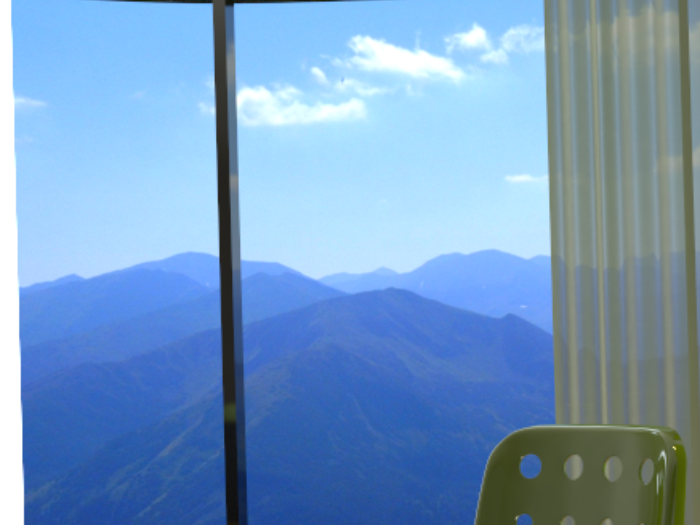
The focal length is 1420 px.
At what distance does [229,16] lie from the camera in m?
4.85

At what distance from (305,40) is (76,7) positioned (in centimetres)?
171

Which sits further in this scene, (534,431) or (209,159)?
(209,159)

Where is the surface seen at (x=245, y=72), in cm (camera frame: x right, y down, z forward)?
(-79, -144, 1104)

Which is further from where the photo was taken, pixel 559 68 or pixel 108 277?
pixel 108 277

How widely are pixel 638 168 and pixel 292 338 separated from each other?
266 inches

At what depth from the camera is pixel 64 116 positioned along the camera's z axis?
10.8 metres

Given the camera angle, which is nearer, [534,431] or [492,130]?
[534,431]

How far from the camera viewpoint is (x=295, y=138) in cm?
1099

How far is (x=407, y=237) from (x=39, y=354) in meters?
2.86

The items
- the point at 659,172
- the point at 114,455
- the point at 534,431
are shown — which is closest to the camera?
the point at 534,431

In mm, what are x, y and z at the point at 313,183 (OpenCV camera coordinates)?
(-276, -601, 10964)

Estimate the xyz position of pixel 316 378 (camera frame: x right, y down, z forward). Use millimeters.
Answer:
(-255, 888, 10852)

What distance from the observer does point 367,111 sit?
36.0 ft

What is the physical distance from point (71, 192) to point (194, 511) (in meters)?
2.56

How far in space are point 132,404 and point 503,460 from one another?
8.36 metres

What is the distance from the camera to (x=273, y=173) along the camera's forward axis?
11.0 metres

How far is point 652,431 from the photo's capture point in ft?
7.96

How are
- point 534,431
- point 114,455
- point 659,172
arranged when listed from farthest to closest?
point 114,455 > point 659,172 > point 534,431

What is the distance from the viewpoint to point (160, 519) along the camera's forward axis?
35.2 feet

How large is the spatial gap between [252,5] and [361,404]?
124 inches

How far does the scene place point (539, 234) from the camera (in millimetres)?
10692

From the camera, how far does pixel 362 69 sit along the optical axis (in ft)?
36.1
